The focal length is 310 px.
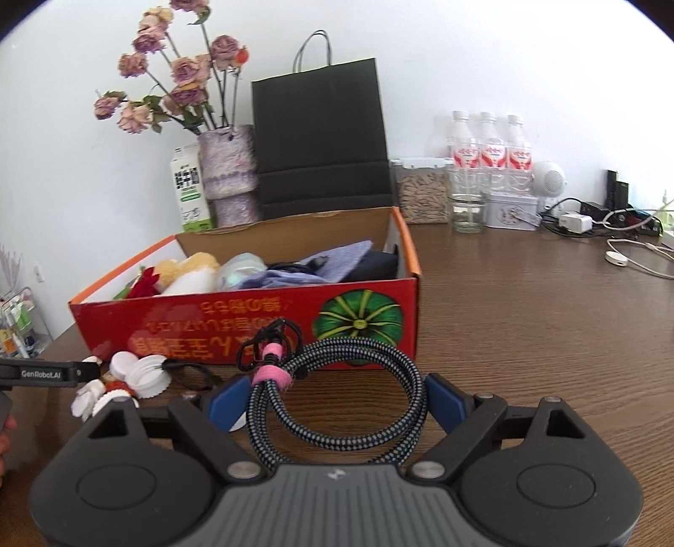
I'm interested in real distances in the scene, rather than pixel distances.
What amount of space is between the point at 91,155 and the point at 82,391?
960 millimetres

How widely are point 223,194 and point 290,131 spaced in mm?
189

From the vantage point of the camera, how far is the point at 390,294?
0.616 ft

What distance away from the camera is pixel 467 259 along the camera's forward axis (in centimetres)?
39.1

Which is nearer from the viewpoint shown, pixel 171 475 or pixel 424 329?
pixel 171 475

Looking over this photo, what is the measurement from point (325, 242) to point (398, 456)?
0.34 meters

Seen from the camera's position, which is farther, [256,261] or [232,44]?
[232,44]

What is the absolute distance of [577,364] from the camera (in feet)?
0.61

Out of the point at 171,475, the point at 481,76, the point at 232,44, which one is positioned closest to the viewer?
the point at 171,475

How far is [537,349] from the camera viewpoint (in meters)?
0.21

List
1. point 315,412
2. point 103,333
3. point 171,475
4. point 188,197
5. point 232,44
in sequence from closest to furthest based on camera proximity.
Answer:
1. point 171,475
2. point 315,412
3. point 103,333
4. point 232,44
5. point 188,197

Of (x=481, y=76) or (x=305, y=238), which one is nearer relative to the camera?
(x=305, y=238)

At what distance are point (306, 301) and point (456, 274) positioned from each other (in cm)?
22.8

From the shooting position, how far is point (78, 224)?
2.707 feet

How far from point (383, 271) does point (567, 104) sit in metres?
0.68

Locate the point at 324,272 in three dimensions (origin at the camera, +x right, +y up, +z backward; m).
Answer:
(-0.011, 0.026, -0.258)

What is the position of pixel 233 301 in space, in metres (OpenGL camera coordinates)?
(-0.069, 0.001, -0.201)

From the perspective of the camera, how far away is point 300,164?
549 millimetres

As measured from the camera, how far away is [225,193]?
585 mm

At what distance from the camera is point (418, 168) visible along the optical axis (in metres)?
0.52

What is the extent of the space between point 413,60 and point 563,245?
47.4 cm

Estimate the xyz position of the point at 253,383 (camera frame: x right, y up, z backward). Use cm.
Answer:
(-3.7, -3.5, -13.3)

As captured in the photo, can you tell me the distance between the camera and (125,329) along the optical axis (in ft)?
0.75
